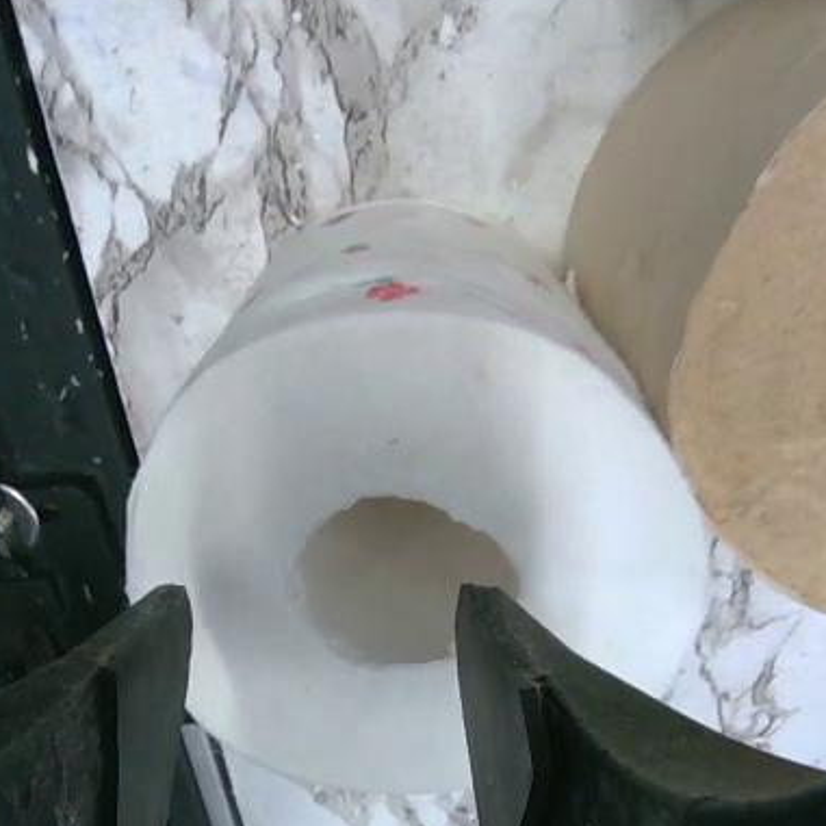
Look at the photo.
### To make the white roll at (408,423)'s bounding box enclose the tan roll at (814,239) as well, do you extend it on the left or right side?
Right

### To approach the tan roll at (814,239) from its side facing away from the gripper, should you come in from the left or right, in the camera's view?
Right

